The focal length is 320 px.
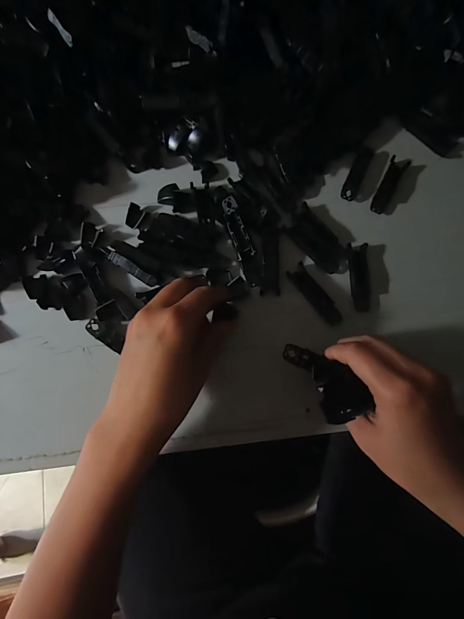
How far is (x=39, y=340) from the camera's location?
0.294 m

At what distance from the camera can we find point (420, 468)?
20.6 cm

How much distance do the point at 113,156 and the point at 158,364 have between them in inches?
9.10

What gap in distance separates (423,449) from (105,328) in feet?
0.849

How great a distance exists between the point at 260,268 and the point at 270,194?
78 millimetres

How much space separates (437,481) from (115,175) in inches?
14.52

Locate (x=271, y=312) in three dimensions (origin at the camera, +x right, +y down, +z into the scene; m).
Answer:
(0.036, 0.002, 0.302)

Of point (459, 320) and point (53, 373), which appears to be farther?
point (459, 320)

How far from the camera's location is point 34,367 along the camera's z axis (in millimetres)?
291

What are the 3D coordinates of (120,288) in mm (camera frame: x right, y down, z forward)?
(-102, -19, 295)

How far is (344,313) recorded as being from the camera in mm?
300

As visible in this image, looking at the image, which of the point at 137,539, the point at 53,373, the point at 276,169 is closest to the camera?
the point at 53,373

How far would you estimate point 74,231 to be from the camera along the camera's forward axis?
12.67 inches

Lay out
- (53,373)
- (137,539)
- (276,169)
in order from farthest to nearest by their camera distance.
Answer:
(137,539)
(276,169)
(53,373)

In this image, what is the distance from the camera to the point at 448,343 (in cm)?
35.1

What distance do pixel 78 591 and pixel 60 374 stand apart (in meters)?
0.158

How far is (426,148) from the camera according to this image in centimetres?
33.8

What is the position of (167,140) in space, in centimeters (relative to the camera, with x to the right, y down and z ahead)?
(-6.6, -17.4, 33.4)

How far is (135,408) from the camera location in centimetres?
20.7

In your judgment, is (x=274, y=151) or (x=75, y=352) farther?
(x=274, y=151)

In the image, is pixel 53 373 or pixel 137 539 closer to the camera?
pixel 53 373

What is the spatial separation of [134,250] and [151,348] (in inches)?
4.86

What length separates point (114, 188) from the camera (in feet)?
1.083
